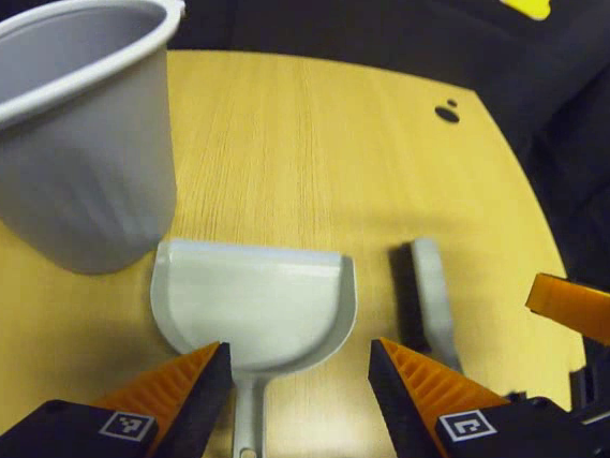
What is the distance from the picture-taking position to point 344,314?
0.339 m

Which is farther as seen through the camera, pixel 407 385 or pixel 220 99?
pixel 220 99

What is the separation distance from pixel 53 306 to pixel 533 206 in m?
0.755

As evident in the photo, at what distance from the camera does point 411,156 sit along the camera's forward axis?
1.734 feet

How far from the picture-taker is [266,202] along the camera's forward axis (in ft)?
1.397

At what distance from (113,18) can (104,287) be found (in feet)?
1.005

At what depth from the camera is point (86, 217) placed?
217mm

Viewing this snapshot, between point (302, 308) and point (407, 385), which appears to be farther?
point (302, 308)

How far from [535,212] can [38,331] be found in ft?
2.534

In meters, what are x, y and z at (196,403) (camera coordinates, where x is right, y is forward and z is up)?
(-0.035, 0.096, -0.066)

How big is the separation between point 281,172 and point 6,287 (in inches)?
15.79

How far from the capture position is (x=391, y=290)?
0.385 m

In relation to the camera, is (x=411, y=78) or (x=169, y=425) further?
(x=411, y=78)

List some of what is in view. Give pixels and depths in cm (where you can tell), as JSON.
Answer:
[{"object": "broom", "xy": [432, 300], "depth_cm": 32.4}, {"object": "wooden desktop", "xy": [295, 150], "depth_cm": 48.6}, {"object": "white garbage bin", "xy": [48, 141]}, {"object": "pale grey dustpan", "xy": [252, 300], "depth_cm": 34.6}]

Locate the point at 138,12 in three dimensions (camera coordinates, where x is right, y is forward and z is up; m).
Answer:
(-0.131, 0.199, 0.198)

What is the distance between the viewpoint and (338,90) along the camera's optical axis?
59.8 cm

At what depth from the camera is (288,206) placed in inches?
16.88

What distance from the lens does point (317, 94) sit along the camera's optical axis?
1.899 ft
